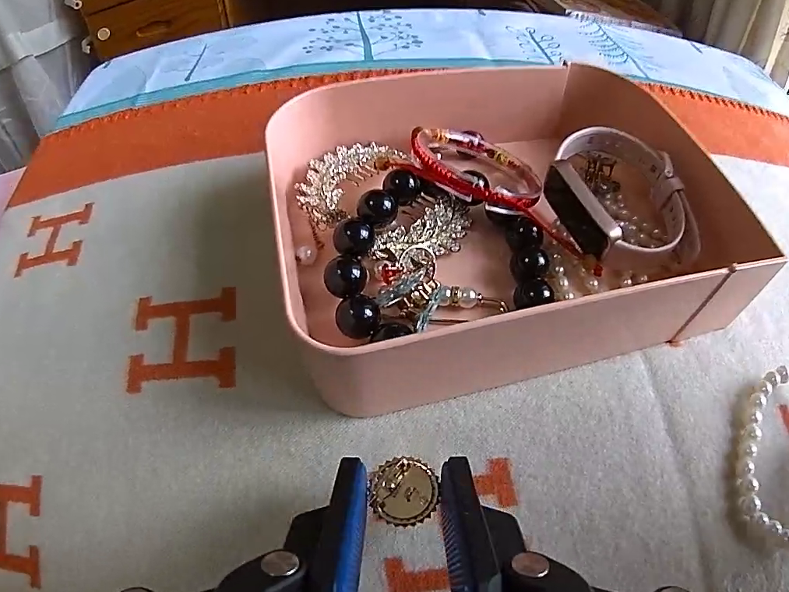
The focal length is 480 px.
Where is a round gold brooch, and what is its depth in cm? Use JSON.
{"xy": [405, 493], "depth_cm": 11.9}
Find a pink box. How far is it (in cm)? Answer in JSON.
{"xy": [553, 363], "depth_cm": 15.3}
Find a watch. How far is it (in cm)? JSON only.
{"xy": [623, 200], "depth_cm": 19.8}
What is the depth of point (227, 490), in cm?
14.4
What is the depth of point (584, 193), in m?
0.165
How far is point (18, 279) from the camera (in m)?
0.188
